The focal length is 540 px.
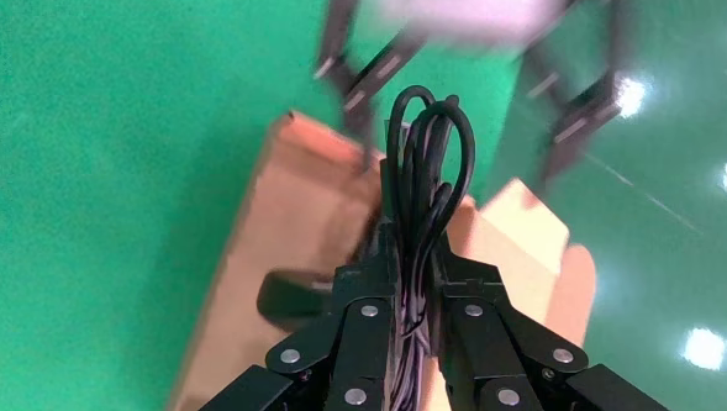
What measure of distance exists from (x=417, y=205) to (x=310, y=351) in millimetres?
58

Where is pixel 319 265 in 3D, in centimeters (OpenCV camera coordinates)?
(-3.5, 4.9, 42.8)

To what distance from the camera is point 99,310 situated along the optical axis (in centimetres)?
36.2

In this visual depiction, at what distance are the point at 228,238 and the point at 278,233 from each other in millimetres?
37

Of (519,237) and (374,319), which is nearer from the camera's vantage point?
(374,319)

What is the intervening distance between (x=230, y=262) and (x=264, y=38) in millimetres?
175

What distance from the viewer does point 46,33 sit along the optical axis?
14.14 inches

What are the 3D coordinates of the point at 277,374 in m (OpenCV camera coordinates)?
(-0.016, 0.031, 0.096)

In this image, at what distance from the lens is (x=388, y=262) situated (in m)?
0.138

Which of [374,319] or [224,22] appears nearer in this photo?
[374,319]

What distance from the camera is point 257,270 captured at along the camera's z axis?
406 mm

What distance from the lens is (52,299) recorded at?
0.350 meters

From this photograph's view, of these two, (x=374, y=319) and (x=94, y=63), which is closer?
(x=374, y=319)

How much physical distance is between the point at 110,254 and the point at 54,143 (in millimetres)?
80

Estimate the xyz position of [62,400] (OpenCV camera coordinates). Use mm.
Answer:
(-197, 128, 348)

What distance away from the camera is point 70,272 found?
35.6cm

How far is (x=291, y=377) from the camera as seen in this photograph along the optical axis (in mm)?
97

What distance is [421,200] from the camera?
14.8 cm

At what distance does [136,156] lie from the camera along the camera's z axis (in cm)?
37.9

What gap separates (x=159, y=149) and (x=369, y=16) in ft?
0.670

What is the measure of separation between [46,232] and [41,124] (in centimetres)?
7.0
